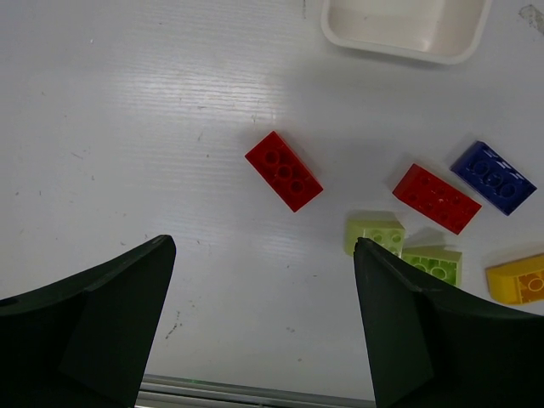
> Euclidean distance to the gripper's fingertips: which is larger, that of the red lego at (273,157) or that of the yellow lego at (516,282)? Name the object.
yellow lego
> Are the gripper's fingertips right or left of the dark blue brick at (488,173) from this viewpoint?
left
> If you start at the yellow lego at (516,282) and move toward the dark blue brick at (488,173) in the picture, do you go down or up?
up
